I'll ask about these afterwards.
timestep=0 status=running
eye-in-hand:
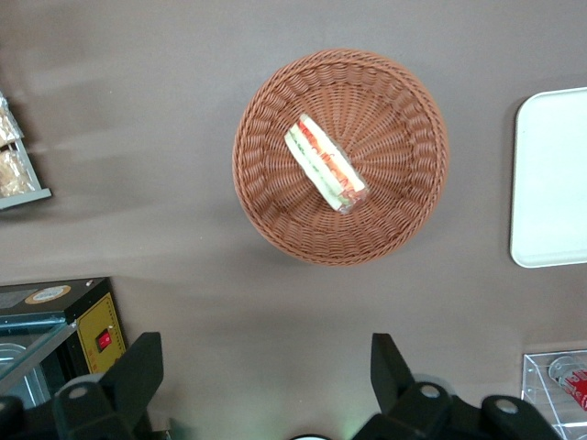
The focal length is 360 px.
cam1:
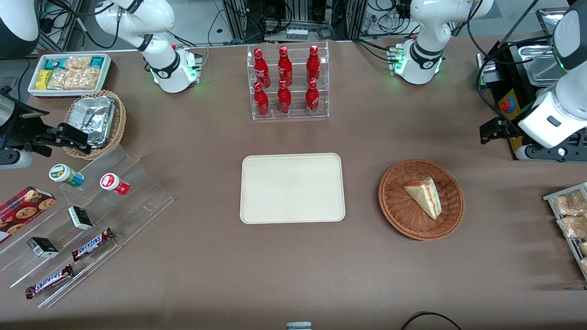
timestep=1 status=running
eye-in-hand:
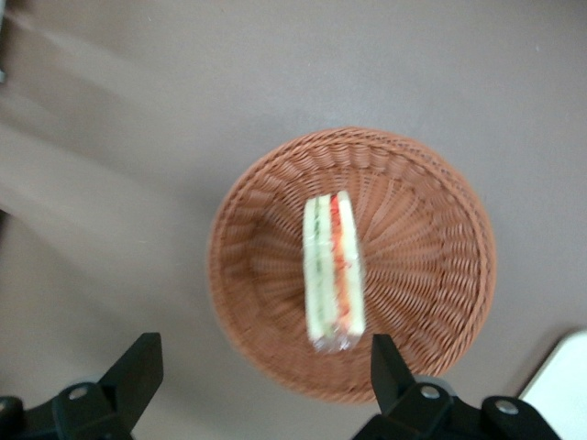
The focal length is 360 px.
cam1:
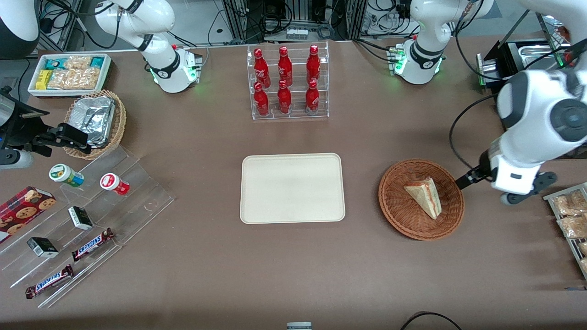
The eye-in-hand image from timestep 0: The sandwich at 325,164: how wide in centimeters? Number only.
5.4
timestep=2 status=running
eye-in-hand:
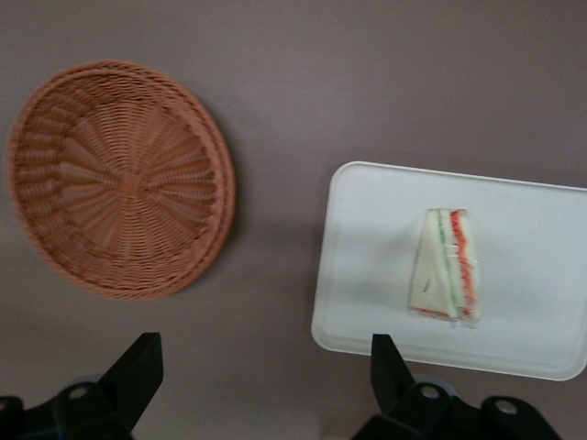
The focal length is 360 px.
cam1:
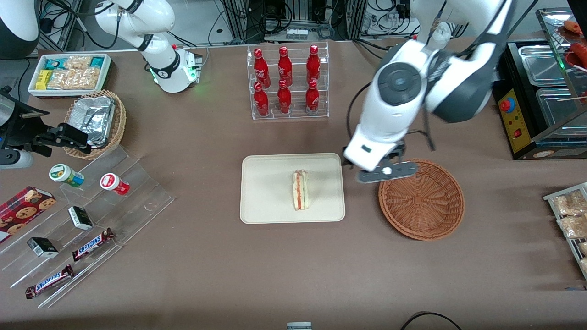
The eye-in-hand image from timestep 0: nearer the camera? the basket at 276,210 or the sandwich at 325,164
sandwich
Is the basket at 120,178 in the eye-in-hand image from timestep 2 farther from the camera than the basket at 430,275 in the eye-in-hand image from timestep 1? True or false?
true
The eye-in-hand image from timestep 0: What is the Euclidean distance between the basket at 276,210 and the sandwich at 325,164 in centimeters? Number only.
13.2
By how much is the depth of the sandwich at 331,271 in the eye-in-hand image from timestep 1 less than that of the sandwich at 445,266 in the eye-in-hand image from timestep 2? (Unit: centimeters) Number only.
15.0
